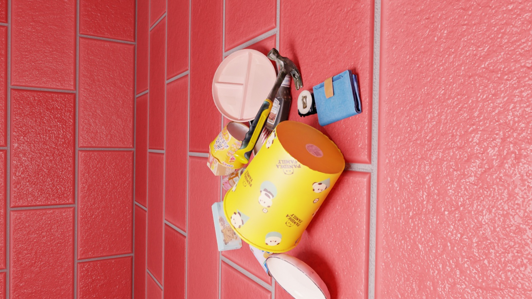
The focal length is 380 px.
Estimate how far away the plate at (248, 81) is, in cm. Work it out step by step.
Opposite edges: (261, 52), (222, 115)
Real size ≈ 23.2 cm
Size in the image = √((261 − 222)² + (115 − 52)²) = 74 px
Depth = focal length × real size ÷ size in the image = 380 × 23.2 ÷ 74 = 119.1 cm
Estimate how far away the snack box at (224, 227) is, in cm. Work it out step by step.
Opposite edges: (221, 201), (229, 250)
Real size ≈ 17.8 cm
Size in the image = √((229 − 221)² + (250 − 201)²) = 50 px
Depth = focal length × real size ÷ size in the image = 380 × 17.8 ÷ 50 = 135.3 cm
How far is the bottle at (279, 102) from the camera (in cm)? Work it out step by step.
Opposite edges: (290, 75), (270, 130)
Real size ≈ 17.1 cm
Size in the image = √((290 − 270)² + (130 − 75)²) = 59 px
Depth = focal length × real size ÷ size in the image = 380 × 17.1 ÷ 59 = 110.1 cm
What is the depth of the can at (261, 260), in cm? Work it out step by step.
Opposite edges: (249, 245), (271, 276)
Real size ≈ 11.6 cm
Size in the image = √((271 − 249)² + (276 − 245)²) = 38 px
Depth = focal length × real size ÷ size in the image = 380 × 11.6 ÷ 38 = 116.0 cm
